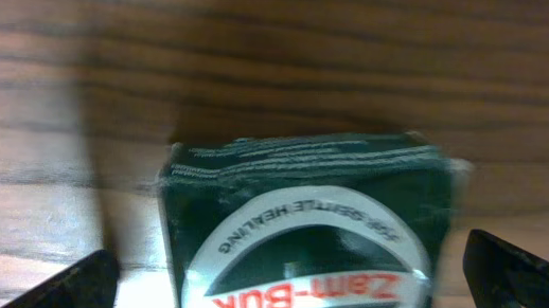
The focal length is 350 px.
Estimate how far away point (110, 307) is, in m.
0.09
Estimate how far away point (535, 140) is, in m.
0.10
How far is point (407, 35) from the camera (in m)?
0.09
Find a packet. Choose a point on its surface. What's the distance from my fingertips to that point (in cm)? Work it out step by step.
Where the fingertips would meet: pixel (277, 270), depth ≈ 9.5 cm
Packet: pixel (307, 216), depth ≈ 7.4 cm
Ahead = object depth - fingertip depth = 7.4 - 9.5 = -2.1 cm
Right of the fingertips ≈ 0.7 cm
Down from the fingertips ≈ -1.9 cm
Straight-line distance = √(ahead² + right² + down²) = √((-2.1)² + 0.7² + (-1.9)²) = 2.9 cm
